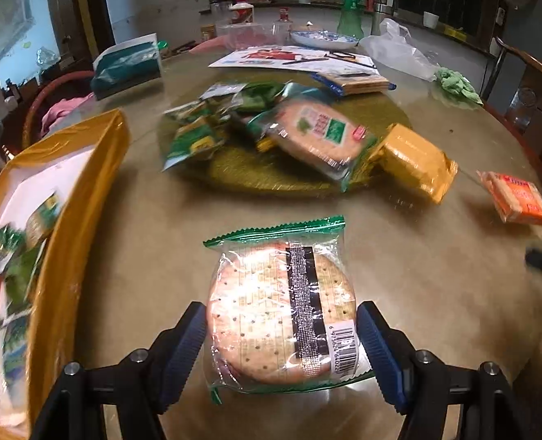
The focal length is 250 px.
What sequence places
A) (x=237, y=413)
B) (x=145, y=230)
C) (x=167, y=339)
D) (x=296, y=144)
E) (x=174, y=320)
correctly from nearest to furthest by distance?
1. (x=167, y=339)
2. (x=237, y=413)
3. (x=174, y=320)
4. (x=296, y=144)
5. (x=145, y=230)

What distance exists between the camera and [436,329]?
13.7 centimetres

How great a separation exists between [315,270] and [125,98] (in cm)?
53.4

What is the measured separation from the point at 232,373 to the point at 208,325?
0.024m

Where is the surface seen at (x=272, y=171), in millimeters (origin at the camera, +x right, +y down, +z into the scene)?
(1, -41, 211)

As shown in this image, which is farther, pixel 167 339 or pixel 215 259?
pixel 215 259

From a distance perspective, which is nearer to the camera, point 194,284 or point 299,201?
point 194,284

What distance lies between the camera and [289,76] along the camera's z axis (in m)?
0.350

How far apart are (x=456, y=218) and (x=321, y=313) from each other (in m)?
0.193

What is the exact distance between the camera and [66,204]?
126 millimetres

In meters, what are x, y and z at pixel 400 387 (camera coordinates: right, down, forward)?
(0.039, 0.050, 0.056)

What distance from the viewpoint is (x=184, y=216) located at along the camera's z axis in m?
0.209

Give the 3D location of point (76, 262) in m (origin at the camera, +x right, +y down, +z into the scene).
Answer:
(-0.130, 0.024, 0.128)

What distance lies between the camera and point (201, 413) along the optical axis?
0.113 meters

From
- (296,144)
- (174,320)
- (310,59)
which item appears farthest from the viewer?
(310,59)

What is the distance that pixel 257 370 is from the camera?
3.47 inches

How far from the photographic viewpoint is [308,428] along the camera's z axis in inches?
4.20

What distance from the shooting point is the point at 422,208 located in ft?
0.677

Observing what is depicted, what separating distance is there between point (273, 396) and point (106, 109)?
56.0cm

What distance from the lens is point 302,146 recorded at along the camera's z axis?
0.591 feet

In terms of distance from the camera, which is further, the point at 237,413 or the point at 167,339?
the point at 237,413

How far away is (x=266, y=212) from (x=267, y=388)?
0.466 ft
